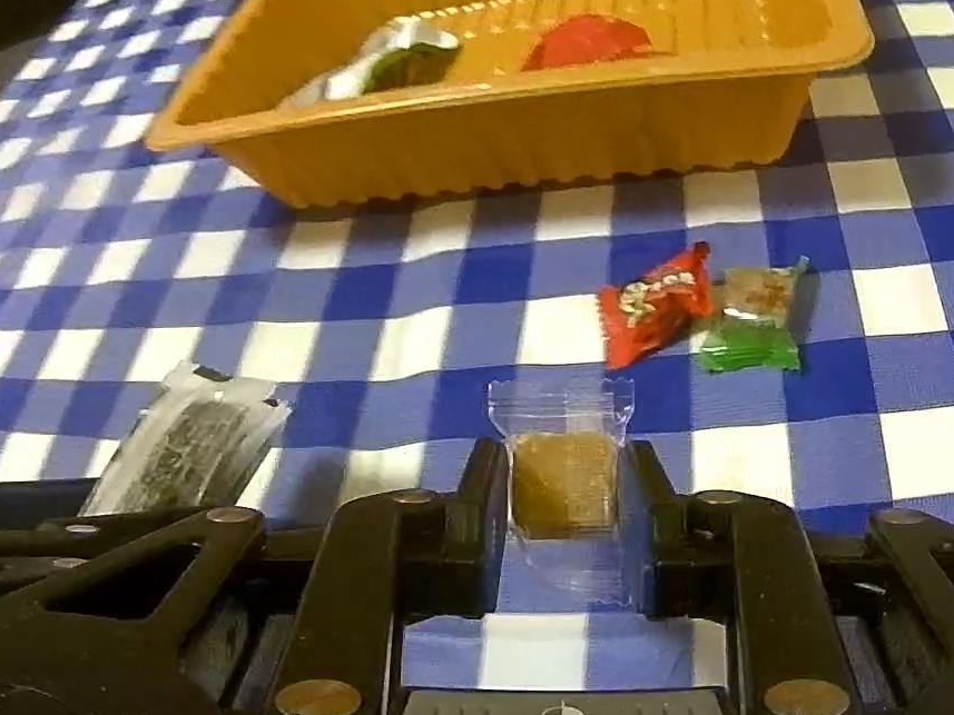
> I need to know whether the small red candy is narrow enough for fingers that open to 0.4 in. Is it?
No
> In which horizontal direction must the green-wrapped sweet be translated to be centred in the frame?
left
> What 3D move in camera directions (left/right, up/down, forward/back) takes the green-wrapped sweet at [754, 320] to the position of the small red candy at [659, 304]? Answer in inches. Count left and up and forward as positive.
(1.1, 0.2, 0.5)
